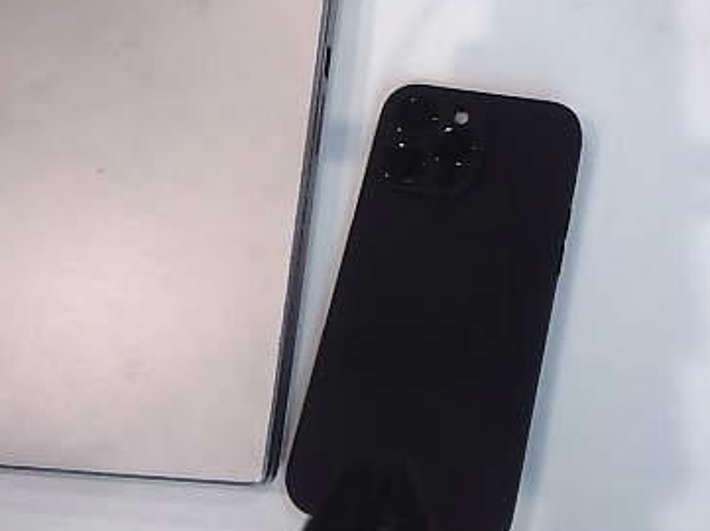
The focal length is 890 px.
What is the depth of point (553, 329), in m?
0.322
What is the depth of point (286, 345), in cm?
32.3
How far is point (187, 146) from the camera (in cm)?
35.1
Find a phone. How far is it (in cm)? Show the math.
Pixel: (445, 311)
Opposite edges: (335, 292), (545, 336)
Size in the image = √((545 - 335)² + (336 - 292)²) = 215 px
Real size ≈ 7.6 cm
Depth = focal length · real size / size in the image = 890 · 7.6 / 215 = 31.5 cm
